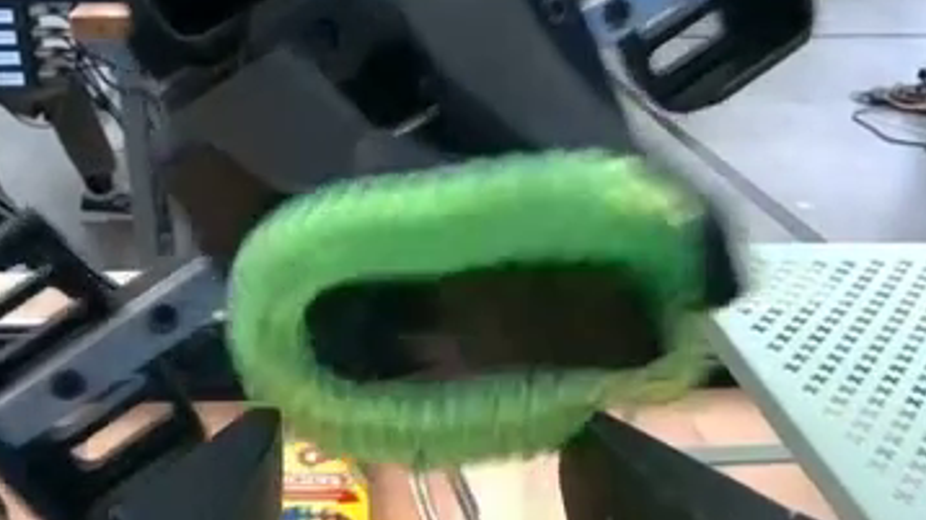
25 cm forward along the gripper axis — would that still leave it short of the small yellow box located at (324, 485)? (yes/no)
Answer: Yes.
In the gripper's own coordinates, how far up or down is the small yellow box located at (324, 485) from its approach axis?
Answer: The up/down move of the end effector in its own frame that lines it up with the small yellow box located at (324, 485) is 22.1 cm down.
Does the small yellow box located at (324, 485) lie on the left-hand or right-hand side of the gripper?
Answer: For the small yellow box located at (324, 485), it's left.
